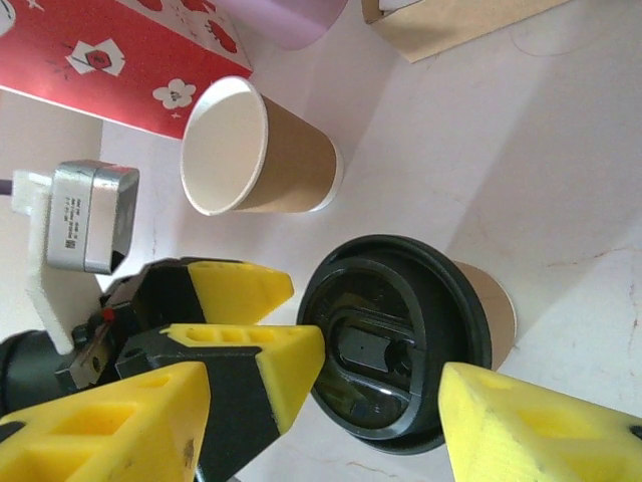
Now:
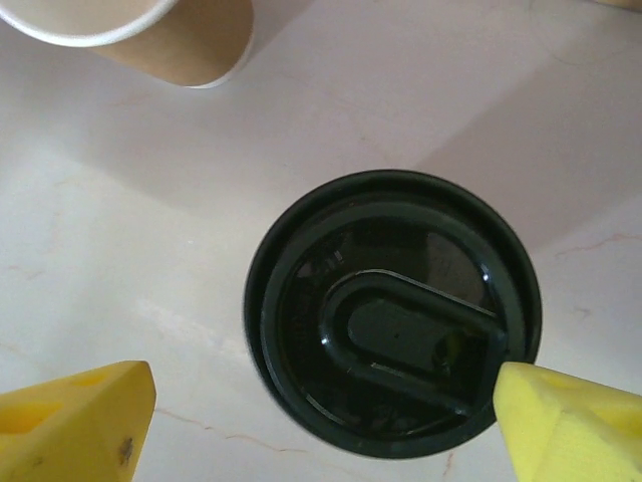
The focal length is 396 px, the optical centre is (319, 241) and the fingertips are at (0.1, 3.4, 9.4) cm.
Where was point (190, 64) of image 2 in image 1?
[298, 195]
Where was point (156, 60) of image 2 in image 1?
[275, 201]
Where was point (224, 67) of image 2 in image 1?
[325, 187]
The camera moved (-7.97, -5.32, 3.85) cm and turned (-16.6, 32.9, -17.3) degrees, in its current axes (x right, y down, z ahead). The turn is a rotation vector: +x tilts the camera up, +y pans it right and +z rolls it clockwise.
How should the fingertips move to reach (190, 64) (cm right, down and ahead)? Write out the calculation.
In image 1: (298, 195)
Lens distortion: small
With the camera's turn undone = (298, 195) rotated by (16.6, -32.9, 17.3) degrees = (62, -5)
Shift in x = 62 - 190 = -128 px
Pixels from centre = 62 - 319 = -257 px
Depth = (focal length * move right - pixels from centre * move ahead) / shift = (396 * (-7.97) - (-257) * 3.85) / (-128) = (-3156.12 - (-989.45)) / (-128) = -2166.67 / (-128) = 16.9 cm
Right of the camera = (x - centre x) * depth / focal length = (190 - 319) * 16.9 / 396 = -5.5 cm
Down from the camera = (y - centre y) * depth / focal length = (64 - 241) * 16.9 / 396 = -7.6 cm
From the fingertips = (right, down, depth) - fingertips = (-5.5, -7.6, 16.9) - (0.1, 3.4, 9.4) = (-5.6, -11.0, 7.5) cm
Between the fingers? no
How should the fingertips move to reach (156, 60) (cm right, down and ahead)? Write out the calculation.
In image 1: (275, 201)
Lens distortion: small
With the camera's turn undone = (275, 201) rotated by (16.6, -32.9, 17.3) degrees = (23, -14)
Shift in x = 23 - 156 = -133 px
Pixels from centre = 23 - 319 = -296 px
Depth = (focal length * move right - pixels from centre * move ahead) / shift = (396 * (-7.97) - (-296) * 3.85) / (-133) = (-3156.12 - (-1139.6)) / (-133) = -2016.52 / (-133) = 15.2 cm
Right of the camera = (x - centre x) * depth / focal length = (156 - 319) * 15.2 / 396 = -6.3 cm
Down from the camera = (y - centre y) * depth / focal length = (60 - 241) * 15.2 / 396 = -6.9 cm
From the fingertips = (right, down, depth) - fingertips = (-6.3, -6.9, 15.2) - (0.1, 3.4, 9.4) = (-6.4, -10.3, 5.8) cm
Between the fingers? no
